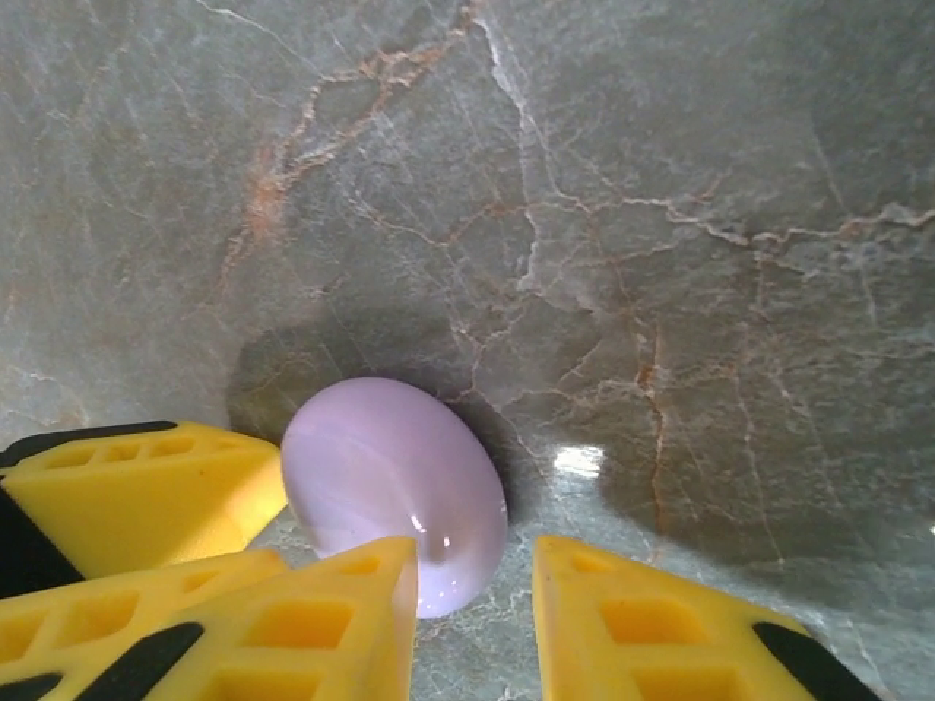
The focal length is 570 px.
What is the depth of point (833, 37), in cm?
6.0
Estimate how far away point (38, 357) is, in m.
0.223
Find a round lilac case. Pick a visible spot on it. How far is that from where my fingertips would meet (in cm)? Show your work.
Where the fingertips would meet: at (475, 560), depth ≈ 9.3 cm
Round lilac case: at (382, 460), depth ≈ 9.6 cm
Ahead = object depth − fingertip depth = 9.6 − 9.3 = 0.3 cm
Right of the fingertips ≈ -1.6 cm
Down from the fingertips ≈ -1.6 cm
Total distance = √(ahead² + right² + down²) = √(0.3² + (-1.6)² + (-1.6)²) = 2.3 cm
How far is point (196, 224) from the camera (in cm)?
13.4
